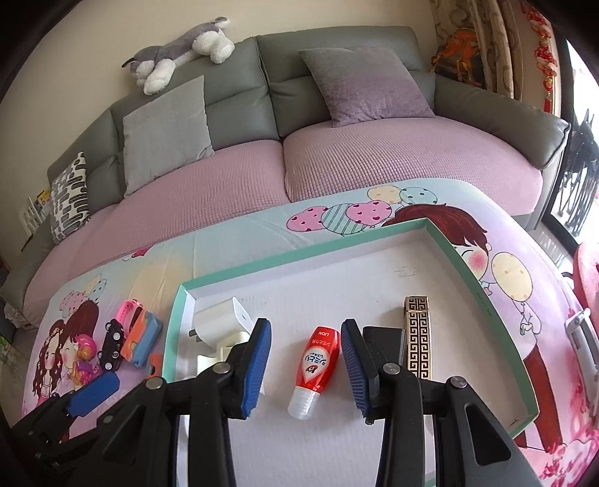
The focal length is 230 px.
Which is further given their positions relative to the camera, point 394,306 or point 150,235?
point 150,235

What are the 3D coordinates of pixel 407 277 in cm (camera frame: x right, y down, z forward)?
(10.3, 1.3, 21.3)

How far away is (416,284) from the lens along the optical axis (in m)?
0.206

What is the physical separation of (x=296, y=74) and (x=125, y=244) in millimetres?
859

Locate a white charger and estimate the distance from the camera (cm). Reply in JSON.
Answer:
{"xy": [221, 318], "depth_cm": 17.8}

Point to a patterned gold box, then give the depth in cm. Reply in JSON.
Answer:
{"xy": [417, 337], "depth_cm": 15.7}

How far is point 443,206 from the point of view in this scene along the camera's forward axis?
0.270m

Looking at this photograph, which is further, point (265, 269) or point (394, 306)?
point (265, 269)

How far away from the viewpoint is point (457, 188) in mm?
305

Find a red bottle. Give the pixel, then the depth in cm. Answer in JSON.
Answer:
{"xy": [316, 355], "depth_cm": 16.3}

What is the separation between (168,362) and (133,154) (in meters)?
0.844

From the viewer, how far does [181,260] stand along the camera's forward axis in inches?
12.24

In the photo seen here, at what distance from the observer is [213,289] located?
0.805 feet

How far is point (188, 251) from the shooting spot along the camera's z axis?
1.063 feet

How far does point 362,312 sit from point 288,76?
95.3cm

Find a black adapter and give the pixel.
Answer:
(385, 344)

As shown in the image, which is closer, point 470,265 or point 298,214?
point 470,265

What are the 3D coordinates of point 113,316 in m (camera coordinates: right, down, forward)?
(-0.292, 0.080, 0.259)

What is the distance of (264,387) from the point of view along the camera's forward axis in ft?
0.561

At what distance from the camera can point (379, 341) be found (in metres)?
0.139

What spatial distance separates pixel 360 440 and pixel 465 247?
0.735ft
